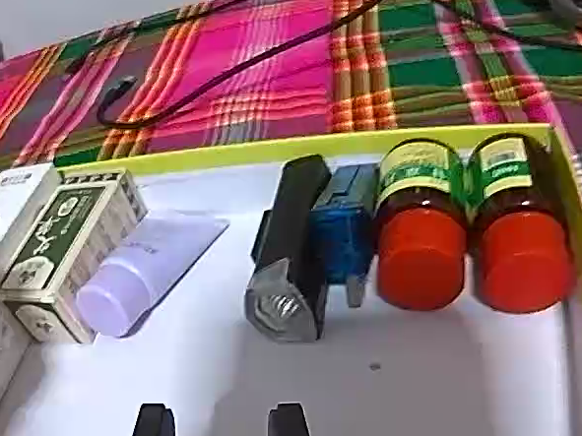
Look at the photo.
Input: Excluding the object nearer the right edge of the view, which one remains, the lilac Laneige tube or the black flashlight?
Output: the lilac Laneige tube
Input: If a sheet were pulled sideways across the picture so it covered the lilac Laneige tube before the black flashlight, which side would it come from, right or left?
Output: left
